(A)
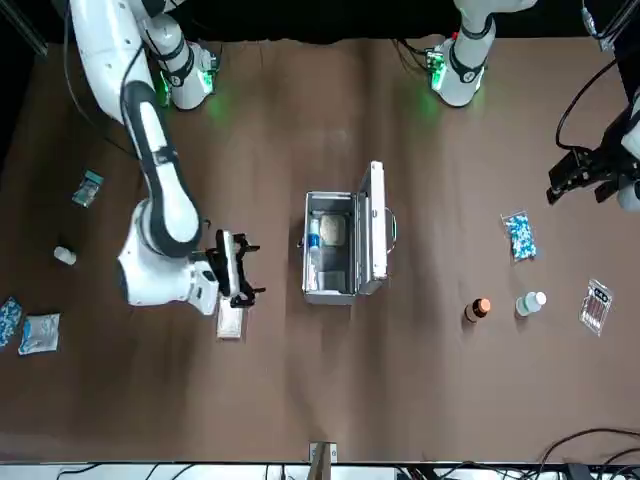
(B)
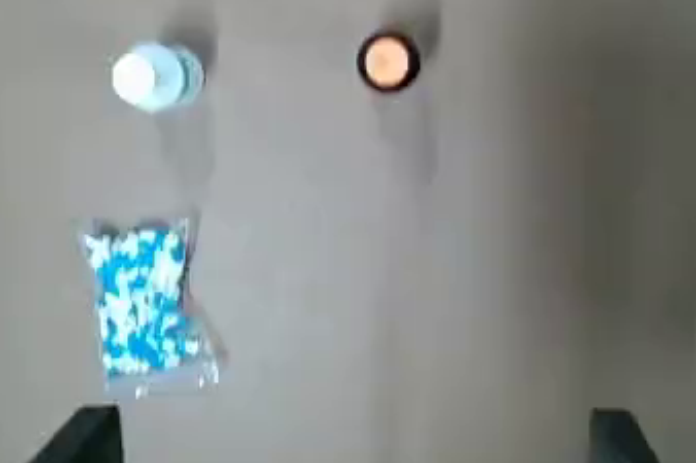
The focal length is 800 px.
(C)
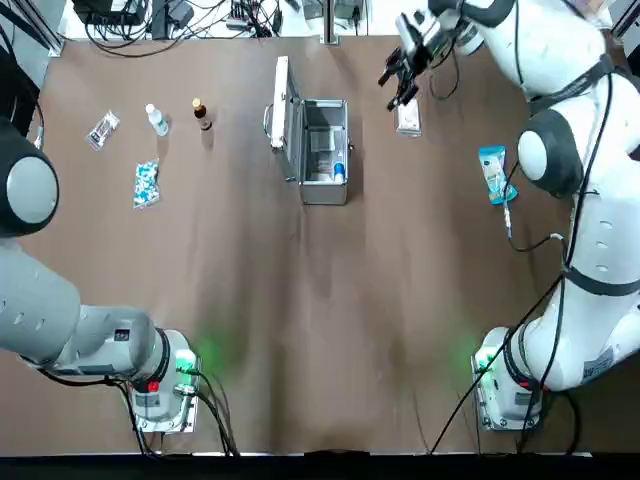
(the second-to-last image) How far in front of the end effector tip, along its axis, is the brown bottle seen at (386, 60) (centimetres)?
38.7
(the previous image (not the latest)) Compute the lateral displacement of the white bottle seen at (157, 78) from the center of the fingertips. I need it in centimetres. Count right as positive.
-16.5
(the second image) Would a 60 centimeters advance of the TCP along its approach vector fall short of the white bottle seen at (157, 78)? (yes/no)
no
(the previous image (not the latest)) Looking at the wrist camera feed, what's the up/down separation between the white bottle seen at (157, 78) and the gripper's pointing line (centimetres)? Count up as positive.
+5.8
